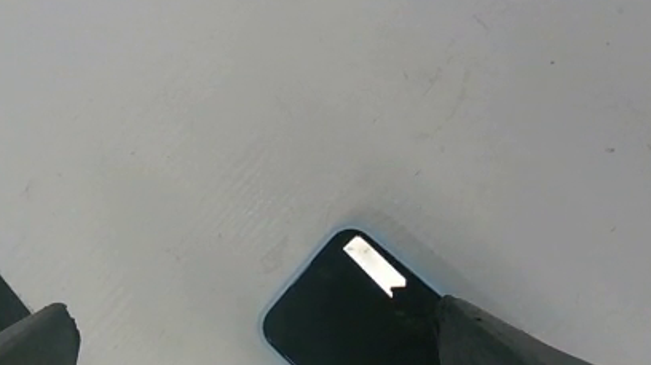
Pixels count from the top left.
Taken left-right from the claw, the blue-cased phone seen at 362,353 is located 4.7 centimeters right.
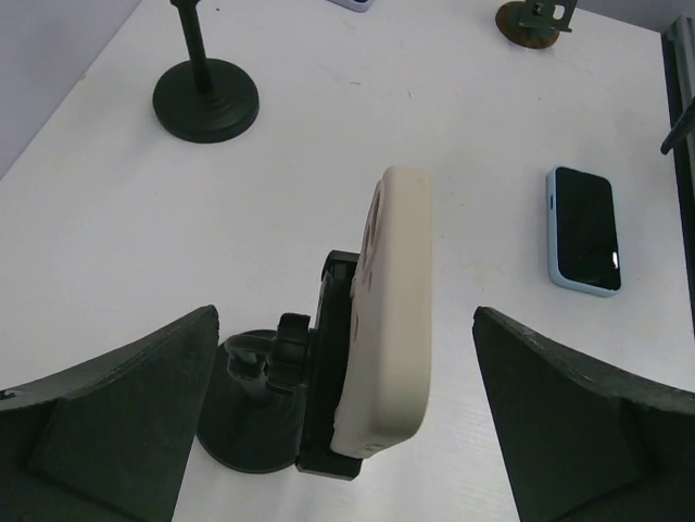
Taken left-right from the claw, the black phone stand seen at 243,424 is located 8.0 centimeters left.
